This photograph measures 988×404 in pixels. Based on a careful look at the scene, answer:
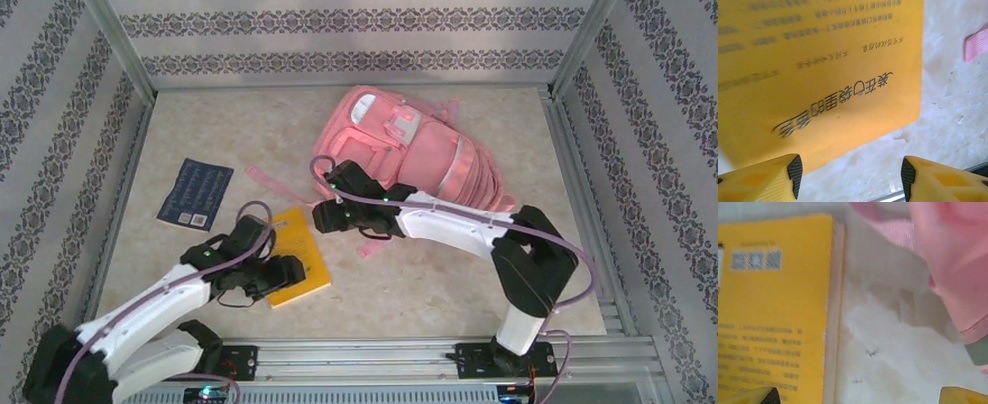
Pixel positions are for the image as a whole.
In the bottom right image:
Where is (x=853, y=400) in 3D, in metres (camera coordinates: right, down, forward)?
(0.000, 0.063, 0.195)

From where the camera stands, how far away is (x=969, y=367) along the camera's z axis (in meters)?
0.17

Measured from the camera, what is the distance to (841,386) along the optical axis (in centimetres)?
19.8

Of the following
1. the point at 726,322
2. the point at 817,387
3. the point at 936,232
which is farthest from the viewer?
the point at 726,322

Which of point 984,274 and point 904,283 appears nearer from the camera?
point 984,274

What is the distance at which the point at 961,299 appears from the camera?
0.11m

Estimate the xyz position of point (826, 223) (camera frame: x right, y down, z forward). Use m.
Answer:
(-0.018, -0.054, 0.198)

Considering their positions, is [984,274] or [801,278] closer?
[984,274]

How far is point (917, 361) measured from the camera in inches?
7.26

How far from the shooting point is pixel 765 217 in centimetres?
23.1

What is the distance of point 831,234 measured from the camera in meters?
0.20

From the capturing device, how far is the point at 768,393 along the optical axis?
3.42 inches

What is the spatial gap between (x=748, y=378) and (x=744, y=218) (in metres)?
0.13

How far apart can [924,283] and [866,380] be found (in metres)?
0.07

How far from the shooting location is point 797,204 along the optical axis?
0.22 metres
